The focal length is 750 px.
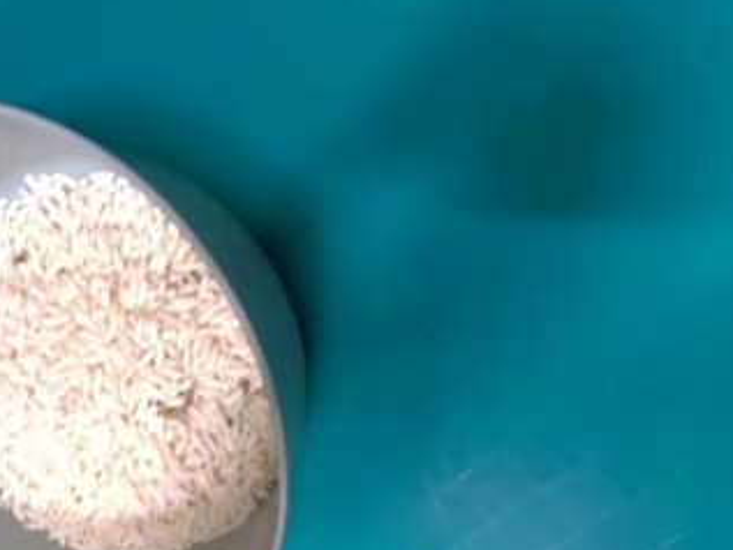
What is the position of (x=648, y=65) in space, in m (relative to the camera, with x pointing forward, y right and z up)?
(0.141, 0.051, 0.038)

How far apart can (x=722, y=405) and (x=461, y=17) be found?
91 millimetres

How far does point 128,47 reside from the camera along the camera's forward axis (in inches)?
6.43

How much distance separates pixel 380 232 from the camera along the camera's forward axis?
159 millimetres

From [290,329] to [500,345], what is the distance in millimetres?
44

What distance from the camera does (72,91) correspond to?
0.553 feet

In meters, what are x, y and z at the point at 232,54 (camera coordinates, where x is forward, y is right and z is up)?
(0.159, -0.028, 0.046)

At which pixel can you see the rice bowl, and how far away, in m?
[26,377], 0.166 m

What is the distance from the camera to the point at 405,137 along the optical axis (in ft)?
0.504

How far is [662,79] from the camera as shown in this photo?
14.1 cm

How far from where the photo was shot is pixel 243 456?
16.1 centimetres

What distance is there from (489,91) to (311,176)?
0.130 ft

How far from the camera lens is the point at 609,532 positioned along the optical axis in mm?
160

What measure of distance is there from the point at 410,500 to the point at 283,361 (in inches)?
2.24

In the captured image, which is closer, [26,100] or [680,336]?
[680,336]

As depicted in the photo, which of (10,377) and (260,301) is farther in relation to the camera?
(10,377)

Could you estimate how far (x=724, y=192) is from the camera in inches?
5.60
